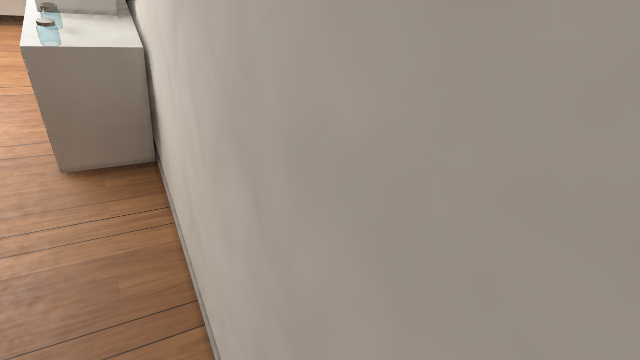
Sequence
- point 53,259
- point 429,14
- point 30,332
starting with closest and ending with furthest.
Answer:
point 429,14, point 30,332, point 53,259

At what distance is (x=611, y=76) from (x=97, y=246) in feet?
7.42

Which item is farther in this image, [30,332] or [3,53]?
[3,53]

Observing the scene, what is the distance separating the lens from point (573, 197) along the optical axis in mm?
224

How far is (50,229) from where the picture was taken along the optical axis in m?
1.98

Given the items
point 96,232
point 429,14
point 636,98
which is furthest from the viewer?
point 96,232

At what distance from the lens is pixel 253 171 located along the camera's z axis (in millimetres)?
759

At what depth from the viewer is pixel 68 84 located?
2.00 meters

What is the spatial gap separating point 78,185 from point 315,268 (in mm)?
2260

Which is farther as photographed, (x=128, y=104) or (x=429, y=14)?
(x=128, y=104)

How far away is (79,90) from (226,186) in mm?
1626

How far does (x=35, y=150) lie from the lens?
2415mm

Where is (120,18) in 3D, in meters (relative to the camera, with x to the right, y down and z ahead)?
(-1.278, -1.034, 2.315)

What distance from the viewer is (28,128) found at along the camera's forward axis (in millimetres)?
2567

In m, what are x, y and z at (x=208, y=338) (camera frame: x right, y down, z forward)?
(-0.524, 0.744, 1.698)

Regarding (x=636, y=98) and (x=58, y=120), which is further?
(x=58, y=120)

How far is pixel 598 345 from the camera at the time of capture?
0.23 meters

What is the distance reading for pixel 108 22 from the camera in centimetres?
222.9

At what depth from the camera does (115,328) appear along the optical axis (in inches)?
64.95

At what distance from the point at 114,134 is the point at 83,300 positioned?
1.06m

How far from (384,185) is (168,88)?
1491mm

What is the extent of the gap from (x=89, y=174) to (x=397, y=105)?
100.05 inches

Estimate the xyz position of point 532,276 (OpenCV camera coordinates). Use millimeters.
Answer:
(150, 68, 256)
